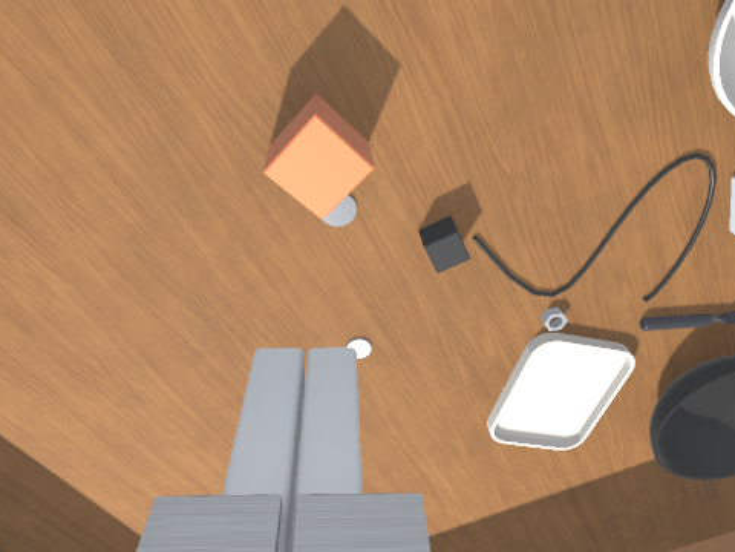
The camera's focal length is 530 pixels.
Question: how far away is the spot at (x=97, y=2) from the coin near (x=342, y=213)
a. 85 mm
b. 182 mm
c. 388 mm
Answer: b

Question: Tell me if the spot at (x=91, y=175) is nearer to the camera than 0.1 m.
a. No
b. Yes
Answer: a

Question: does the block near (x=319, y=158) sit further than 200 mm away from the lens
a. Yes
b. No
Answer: a

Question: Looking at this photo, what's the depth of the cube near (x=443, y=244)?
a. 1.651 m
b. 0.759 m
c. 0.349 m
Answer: c

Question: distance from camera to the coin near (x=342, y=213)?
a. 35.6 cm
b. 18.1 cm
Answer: a

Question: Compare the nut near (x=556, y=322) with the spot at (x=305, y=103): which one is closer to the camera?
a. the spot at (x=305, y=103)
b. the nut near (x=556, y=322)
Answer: a

